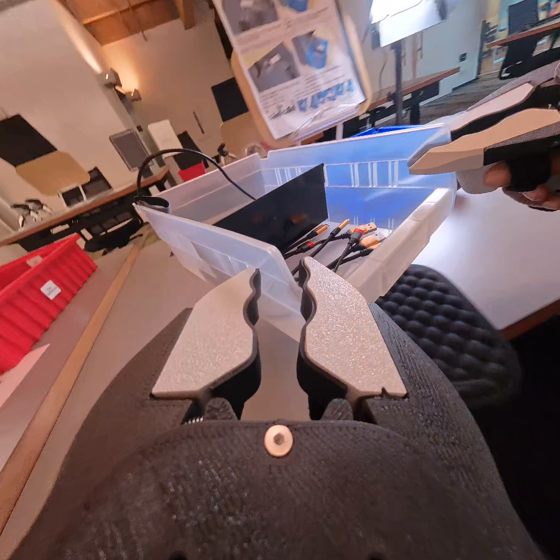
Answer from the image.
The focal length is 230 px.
(1) Given pixel <549, 65> and the white tabletop at <500, 242>, return the one closer to the camera.
Solution: The closer one is pixel <549, 65>.
(2) The black USB hub at <281, 209> vs pixel <230, 318>: how much deeper into the scene is the first?
Solution: Approximately 17.6 cm.
(3) How much farther away does the red bin at <36, 290> sit than pixel <513, 182>?
Solution: The red bin at <36, 290> is farther by 29.4 cm.
(4) What's the depth of pixel <60, 410> in this frame?
Solution: Roughly 32.3 cm from the viewpoint.
(5) What's the camera's distance to pixel <91, 37>?
Solution: Somewhere near 438.2 cm.
(6) What depth would a depth sensor at the camera report for pixel <523, 174>?
Solution: Approximately 18.4 cm.
(7) Please compute the straight-line distance between pixel <523, 174> and the white tabletop at <500, 242>.
Solution: roughly 16.1 cm
